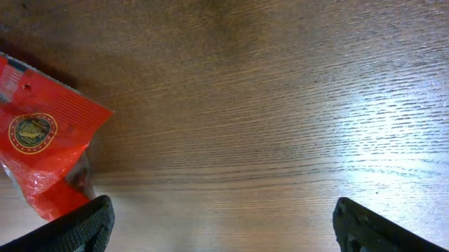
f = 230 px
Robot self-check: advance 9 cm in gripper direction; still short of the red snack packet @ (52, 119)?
No.
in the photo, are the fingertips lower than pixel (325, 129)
Yes.
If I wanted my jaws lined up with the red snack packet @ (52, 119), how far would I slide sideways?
0.114 m left.
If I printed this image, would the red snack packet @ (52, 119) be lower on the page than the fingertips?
No.
